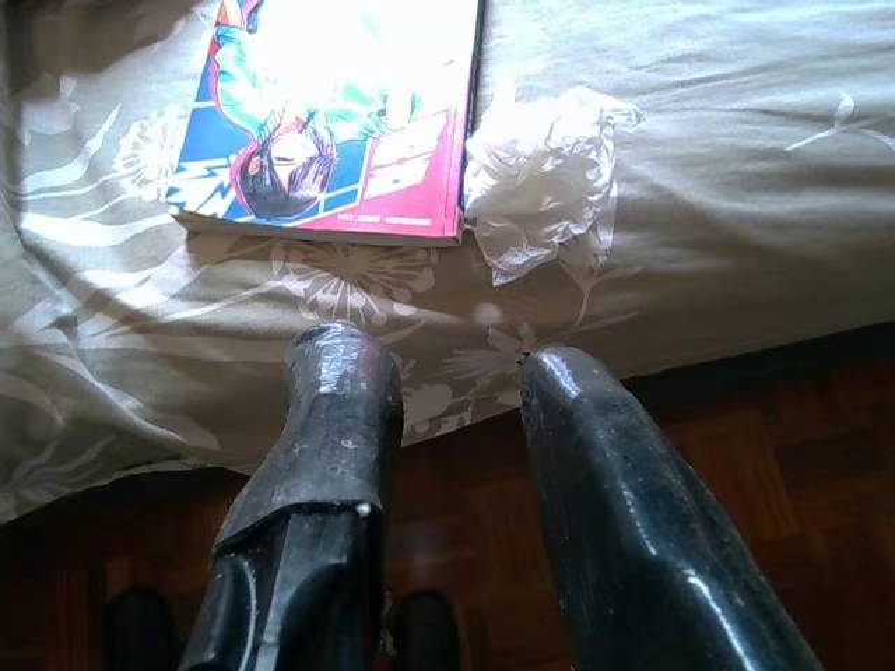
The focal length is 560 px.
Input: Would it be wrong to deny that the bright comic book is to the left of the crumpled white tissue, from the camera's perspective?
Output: yes
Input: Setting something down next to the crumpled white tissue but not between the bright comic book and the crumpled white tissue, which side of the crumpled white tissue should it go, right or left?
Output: right
